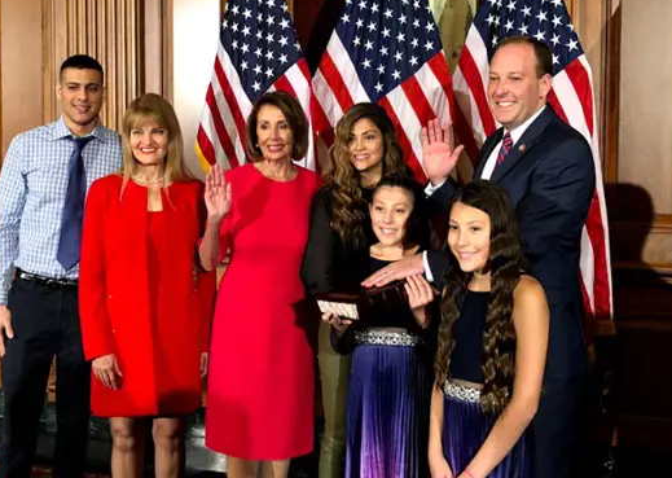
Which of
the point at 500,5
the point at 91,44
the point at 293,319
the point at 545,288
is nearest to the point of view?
the point at 545,288

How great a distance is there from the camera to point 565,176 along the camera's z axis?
2742 millimetres

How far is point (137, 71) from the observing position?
514 cm

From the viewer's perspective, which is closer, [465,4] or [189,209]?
[189,209]

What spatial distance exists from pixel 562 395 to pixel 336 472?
3.12ft

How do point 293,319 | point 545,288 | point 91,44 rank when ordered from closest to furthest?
1. point 545,288
2. point 293,319
3. point 91,44

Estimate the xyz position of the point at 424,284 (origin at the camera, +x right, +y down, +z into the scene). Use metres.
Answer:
(0.27, 0.14, 2.73)

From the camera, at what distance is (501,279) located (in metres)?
2.37

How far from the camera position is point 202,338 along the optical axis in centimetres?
332

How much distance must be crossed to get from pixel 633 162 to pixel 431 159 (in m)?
1.58

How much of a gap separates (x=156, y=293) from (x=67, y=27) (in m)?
2.71

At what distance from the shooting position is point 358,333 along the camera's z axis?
9.89ft

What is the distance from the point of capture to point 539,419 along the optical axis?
279cm

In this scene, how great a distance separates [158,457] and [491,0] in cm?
256

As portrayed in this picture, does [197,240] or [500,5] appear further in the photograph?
[500,5]

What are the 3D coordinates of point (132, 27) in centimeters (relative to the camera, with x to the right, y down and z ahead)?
(-120, -124, 512)

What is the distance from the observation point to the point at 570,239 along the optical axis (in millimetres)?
2761

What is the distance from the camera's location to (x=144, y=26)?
203 inches

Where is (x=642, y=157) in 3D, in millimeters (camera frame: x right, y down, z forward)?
(1525, -406, 4381)

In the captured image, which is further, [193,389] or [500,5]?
[500,5]

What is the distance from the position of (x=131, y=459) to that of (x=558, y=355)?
64.4 inches

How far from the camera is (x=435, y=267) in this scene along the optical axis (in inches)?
107

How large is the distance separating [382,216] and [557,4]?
5.57 feet
